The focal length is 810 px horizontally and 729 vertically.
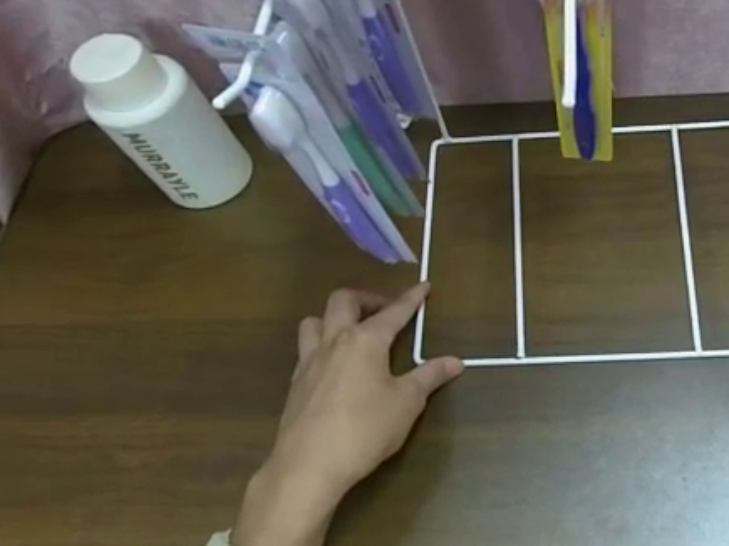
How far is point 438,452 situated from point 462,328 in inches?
3.63

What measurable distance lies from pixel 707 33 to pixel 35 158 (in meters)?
0.57

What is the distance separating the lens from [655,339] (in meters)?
0.52

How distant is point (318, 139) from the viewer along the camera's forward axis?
387mm

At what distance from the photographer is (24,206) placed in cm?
74.1

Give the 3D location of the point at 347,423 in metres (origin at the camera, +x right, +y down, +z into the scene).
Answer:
(-0.007, 0.091, 0.462)

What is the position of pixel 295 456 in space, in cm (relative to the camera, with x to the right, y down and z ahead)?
(-3.4, 10.7, 45.4)

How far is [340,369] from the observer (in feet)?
1.60

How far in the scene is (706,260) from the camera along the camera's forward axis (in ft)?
1.75

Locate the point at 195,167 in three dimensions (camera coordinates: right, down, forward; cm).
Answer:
(-12.3, -8.8, 64.1)

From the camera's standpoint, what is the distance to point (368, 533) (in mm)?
519

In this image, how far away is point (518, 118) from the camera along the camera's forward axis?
644 mm

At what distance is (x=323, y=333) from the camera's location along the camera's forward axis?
0.53 m

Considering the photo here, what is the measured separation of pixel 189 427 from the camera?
0.60 meters
